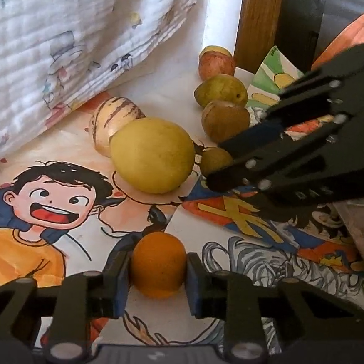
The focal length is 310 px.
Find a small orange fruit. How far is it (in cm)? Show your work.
Position in the image: (158, 263)
Endpoints: (155, 299), (160, 230)
Size in pixels = √((160 − 155)² + (299 − 230)²) = 69 px
Real size ≈ 3.2 cm
Depth = focal length × real size ÷ size in pixels = 310 × 3.2 ÷ 69 = 14.4 cm
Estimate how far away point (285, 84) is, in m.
0.521
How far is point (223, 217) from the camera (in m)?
0.210
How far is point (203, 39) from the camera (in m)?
0.566
